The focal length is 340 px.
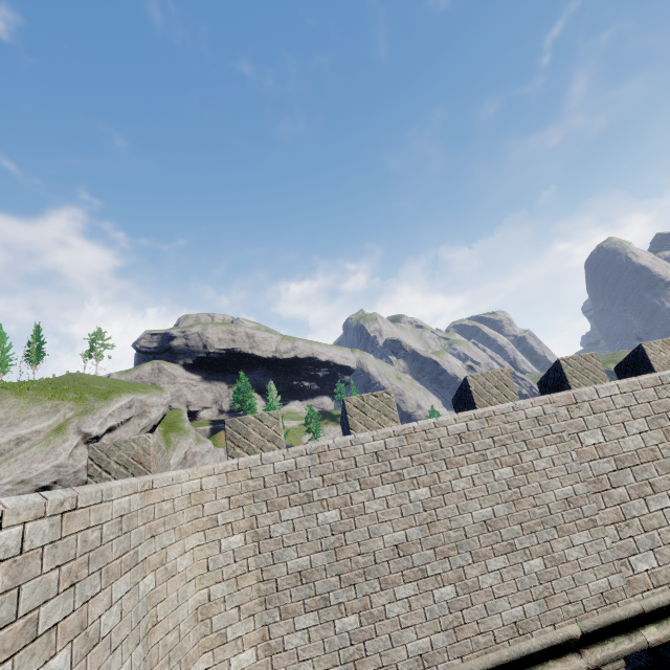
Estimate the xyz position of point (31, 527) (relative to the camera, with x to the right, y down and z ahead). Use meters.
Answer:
(-1.48, 0.94, 1.63)

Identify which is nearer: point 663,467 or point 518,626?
point 518,626

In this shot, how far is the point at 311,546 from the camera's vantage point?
3723 millimetres

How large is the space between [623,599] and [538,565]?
1071 mm

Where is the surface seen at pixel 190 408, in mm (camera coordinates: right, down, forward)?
(-33137, 16868, 76562)

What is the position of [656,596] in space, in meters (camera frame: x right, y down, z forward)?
(3.82, 3.10, 3.97)

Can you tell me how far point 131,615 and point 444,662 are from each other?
3.19 metres

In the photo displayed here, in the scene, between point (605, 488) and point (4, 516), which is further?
point (605, 488)

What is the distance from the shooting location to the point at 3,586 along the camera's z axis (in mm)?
1435

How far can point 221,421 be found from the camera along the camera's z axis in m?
77.3

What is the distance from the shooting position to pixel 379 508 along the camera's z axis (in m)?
3.94

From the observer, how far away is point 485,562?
3.89 metres

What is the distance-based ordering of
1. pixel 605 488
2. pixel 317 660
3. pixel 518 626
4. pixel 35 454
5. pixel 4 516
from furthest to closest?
pixel 35 454, pixel 605 488, pixel 518 626, pixel 317 660, pixel 4 516

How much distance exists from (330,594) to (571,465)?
3.43m

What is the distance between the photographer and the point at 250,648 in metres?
3.33

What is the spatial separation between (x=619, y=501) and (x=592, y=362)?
22.7 ft

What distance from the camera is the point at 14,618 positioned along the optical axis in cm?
146

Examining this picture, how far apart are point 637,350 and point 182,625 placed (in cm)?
1331

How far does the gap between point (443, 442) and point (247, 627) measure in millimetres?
2909

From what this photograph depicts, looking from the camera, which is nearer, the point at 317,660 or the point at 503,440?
the point at 317,660

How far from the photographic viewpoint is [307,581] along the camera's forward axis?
361cm

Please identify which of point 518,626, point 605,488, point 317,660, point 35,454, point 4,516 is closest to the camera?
point 4,516

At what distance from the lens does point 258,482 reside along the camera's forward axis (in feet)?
12.7
